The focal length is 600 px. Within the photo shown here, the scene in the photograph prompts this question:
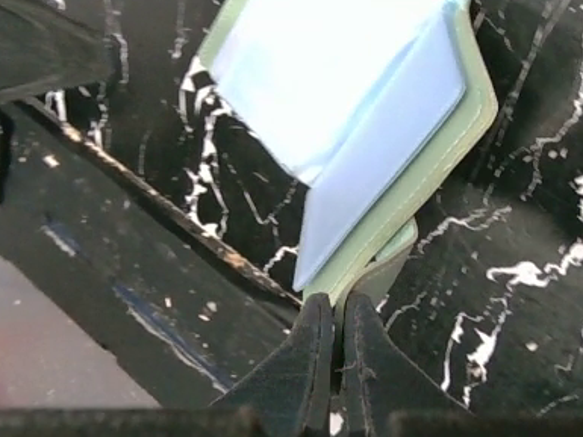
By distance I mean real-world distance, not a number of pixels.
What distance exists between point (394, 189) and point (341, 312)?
0.048m

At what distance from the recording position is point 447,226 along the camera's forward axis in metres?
0.231

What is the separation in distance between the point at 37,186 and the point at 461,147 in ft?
1.093

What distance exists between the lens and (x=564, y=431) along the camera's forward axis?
31mm

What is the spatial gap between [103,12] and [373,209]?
0.219 meters

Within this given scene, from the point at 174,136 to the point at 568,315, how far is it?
0.674 ft

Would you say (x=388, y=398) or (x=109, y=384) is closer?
(x=388, y=398)

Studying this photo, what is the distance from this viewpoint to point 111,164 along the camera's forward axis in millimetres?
356

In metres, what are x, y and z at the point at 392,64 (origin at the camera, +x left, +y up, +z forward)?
(-0.037, 0.056, 0.213)

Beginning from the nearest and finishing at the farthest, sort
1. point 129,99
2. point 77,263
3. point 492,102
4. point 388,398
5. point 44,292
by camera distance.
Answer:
point 388,398 < point 492,102 < point 129,99 < point 77,263 < point 44,292

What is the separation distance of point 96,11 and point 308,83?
0.149m

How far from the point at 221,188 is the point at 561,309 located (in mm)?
168

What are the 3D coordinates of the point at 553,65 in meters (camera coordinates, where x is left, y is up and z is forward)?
(-0.088, 0.051, 0.192)

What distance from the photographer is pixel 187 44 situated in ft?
0.947

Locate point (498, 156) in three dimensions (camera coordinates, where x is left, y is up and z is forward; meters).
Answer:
(-0.076, 0.023, 0.211)

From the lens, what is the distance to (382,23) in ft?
0.697

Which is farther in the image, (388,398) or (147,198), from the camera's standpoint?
(147,198)

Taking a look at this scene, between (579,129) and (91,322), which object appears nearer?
(579,129)

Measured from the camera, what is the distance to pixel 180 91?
0.984 ft

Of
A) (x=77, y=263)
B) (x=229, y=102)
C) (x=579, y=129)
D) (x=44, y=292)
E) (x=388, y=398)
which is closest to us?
(x=388, y=398)

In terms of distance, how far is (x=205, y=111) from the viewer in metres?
0.294

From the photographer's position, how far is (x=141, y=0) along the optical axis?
0.983 feet

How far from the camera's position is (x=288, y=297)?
29.5 centimetres
